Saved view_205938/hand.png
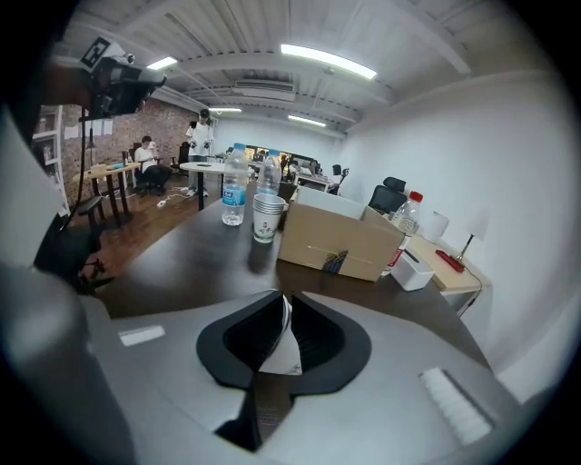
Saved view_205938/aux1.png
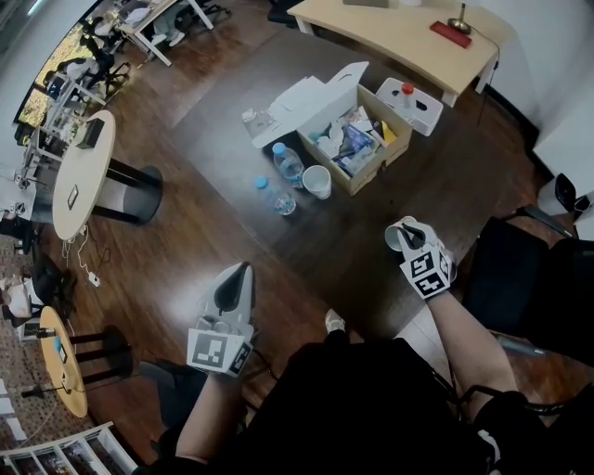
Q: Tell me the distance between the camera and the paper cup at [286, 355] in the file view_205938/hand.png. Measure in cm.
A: 13cm
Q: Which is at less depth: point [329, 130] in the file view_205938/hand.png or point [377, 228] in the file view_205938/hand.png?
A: point [377, 228] in the file view_205938/hand.png
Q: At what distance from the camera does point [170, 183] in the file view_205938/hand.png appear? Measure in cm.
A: 271cm
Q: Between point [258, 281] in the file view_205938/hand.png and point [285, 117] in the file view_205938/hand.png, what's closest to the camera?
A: point [258, 281] in the file view_205938/hand.png
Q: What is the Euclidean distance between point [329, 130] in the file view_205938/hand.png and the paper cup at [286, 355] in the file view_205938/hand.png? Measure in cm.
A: 523cm
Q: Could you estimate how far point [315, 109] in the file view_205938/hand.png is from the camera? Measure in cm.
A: 303cm
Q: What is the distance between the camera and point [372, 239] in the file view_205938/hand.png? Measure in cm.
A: 25cm
